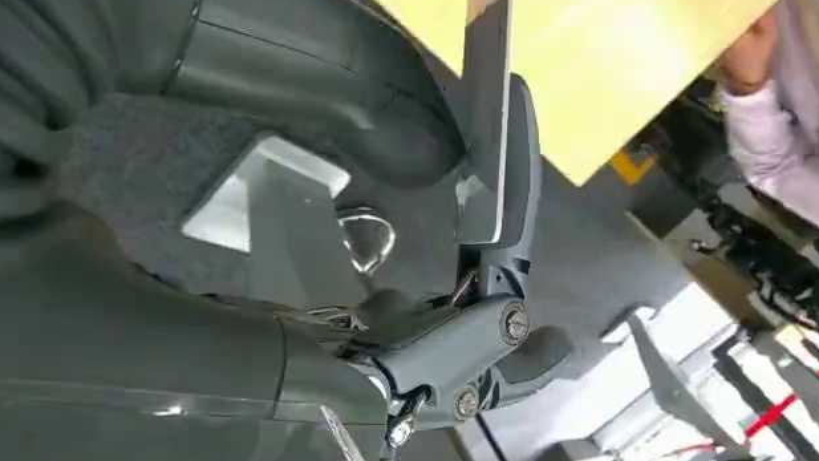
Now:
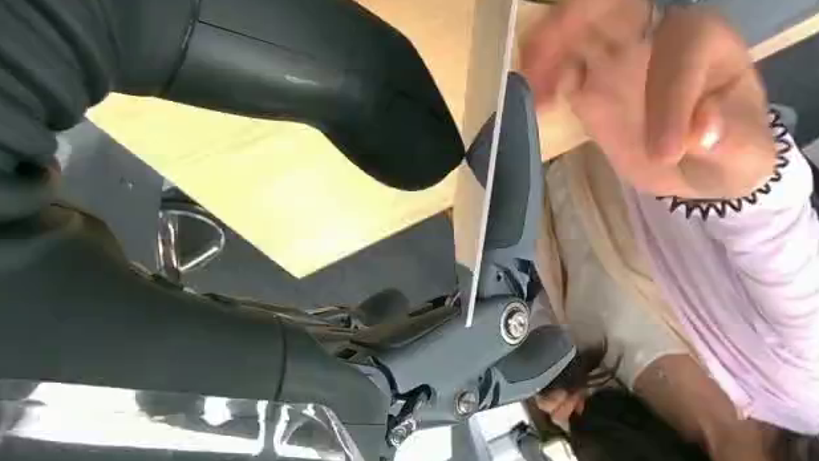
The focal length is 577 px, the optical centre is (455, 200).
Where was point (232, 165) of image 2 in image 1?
[530, 53]
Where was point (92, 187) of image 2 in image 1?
[280, 210]
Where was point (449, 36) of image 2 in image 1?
out of view
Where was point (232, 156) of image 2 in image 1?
[531, 40]
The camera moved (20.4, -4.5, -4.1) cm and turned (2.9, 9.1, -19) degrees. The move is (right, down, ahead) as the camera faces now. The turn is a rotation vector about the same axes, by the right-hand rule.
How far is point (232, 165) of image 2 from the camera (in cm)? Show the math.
Match in image 1: (530, 53)
Lens distortion: small
With the camera's turn undone = (530, 53) rotated by (-2.9, -9.1, 19) degrees = (477, 102)
Parallax in x = 477 − 232 = 245 px
Pixels from centre = 477 − 455 = 22 px
Depth = (focal length × move right − pixels from centre × move ahead) / parallax = (577 × 20.4 − 22 × (-4.1)) / 245 = (11770.8 − (-90.2)) / 245 = 11861 / 245 = 48.4 cm
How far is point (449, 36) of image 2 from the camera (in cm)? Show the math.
Match in image 1: out of view, so can't triangulate
Depth by eye ≈ 45.5 cm
